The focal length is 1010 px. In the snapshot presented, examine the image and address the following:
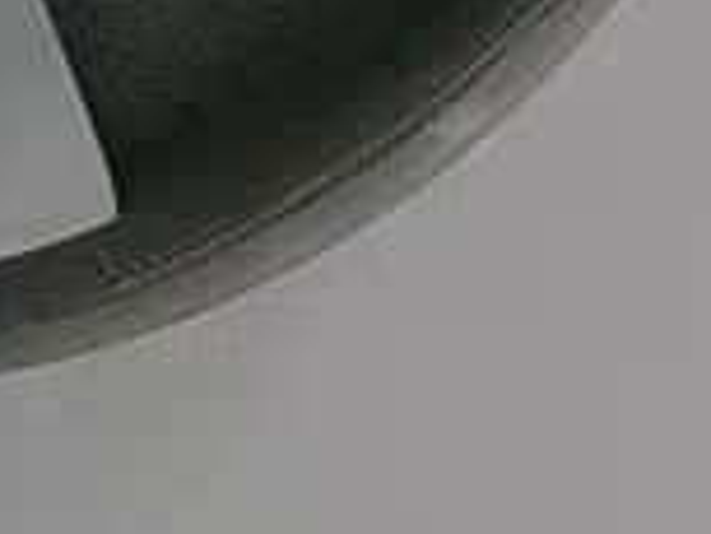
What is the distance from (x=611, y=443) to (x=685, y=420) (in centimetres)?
2.0

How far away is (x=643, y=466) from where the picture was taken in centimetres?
25.2

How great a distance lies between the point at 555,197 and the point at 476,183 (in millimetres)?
20

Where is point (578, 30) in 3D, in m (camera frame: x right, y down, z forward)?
(0.026, -0.027, 0.119)

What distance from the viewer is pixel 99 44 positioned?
143 mm

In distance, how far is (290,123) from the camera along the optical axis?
0.419 feet

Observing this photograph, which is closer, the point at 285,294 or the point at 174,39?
the point at 174,39

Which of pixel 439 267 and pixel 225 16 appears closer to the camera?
pixel 225 16

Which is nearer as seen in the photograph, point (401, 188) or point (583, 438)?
point (401, 188)

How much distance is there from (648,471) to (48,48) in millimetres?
183

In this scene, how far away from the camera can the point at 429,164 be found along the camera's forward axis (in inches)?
4.69

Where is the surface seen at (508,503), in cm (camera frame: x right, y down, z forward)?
(3.9, 6.0, 25.2)

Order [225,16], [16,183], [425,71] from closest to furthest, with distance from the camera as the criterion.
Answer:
[425,71], [225,16], [16,183]

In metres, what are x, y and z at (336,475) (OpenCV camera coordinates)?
(-0.005, 0.053, 0.251)

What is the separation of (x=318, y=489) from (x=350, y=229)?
0.474 ft

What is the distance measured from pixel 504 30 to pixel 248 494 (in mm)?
166

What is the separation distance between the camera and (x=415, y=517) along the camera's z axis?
0.826 feet

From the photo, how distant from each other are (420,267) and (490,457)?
2.02 inches

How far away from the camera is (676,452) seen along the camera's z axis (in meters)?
0.252

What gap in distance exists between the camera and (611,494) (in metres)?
0.252

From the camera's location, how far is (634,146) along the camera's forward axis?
0.250 metres

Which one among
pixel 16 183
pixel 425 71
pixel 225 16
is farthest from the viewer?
pixel 16 183

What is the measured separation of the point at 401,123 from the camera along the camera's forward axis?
116 millimetres
